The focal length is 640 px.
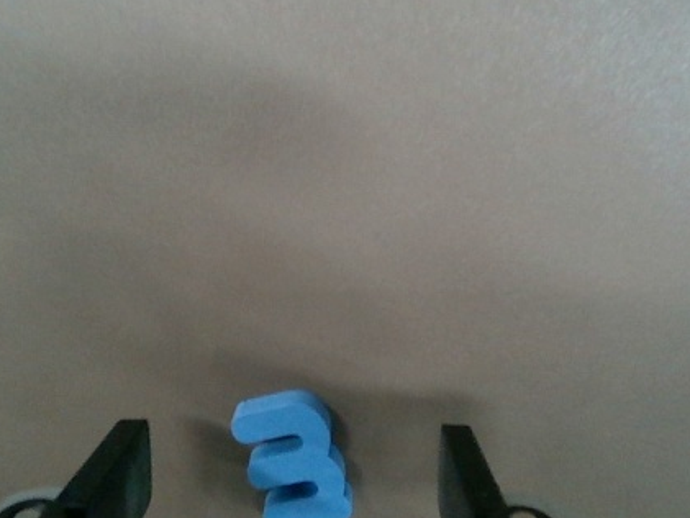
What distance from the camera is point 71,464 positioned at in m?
0.174

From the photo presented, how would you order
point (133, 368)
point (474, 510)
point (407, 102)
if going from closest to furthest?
point (474, 510) < point (407, 102) < point (133, 368)

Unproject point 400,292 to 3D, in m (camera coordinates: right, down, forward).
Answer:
(0.014, 0.008, 0.157)

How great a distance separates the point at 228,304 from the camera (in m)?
0.159

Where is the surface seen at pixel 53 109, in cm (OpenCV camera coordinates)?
(-6.9, -3.6, 14.7)

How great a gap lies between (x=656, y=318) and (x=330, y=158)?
0.088 meters

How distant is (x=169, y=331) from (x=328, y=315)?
0.041 m

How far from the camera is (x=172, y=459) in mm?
173

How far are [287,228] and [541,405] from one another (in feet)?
0.258

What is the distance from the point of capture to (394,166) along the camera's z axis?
14.8 centimetres

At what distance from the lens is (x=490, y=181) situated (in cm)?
14.8

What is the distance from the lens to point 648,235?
151mm

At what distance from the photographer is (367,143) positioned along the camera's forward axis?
0.147 meters

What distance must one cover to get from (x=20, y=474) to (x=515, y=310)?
0.141m

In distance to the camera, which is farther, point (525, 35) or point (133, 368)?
point (133, 368)

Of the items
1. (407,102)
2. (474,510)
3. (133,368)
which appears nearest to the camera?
(474,510)

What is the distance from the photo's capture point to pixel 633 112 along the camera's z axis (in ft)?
0.468

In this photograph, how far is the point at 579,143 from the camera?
0.145m

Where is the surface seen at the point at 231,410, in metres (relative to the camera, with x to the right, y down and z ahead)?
(-0.030, 0.039, 0.168)

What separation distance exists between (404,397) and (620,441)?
57 mm

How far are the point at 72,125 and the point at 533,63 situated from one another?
108 millimetres

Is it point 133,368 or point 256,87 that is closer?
point 256,87
